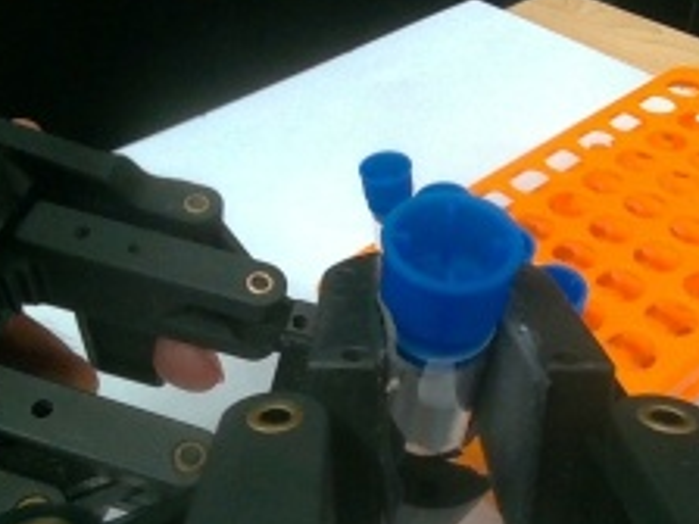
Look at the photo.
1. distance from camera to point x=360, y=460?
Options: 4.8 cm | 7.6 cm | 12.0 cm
7.6 cm
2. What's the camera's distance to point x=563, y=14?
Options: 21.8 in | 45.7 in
21.8 in
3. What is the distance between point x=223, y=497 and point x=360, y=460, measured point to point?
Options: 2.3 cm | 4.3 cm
2.3 cm
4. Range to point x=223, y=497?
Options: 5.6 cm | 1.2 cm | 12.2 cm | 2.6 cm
5.6 cm
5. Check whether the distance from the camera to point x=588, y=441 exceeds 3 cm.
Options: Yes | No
Yes
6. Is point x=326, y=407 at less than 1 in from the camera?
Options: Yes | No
No
